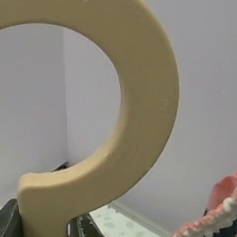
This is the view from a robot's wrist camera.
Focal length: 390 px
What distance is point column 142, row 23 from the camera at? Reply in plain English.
The depth of point column 142, row 23 is 9.8 cm.
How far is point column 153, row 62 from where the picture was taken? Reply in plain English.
The distance between the camera and point column 153, row 62 comes out to 10.3 cm.
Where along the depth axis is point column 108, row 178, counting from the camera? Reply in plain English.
Along the camera's viewing axis, point column 108, row 178 is 11.6 cm out.
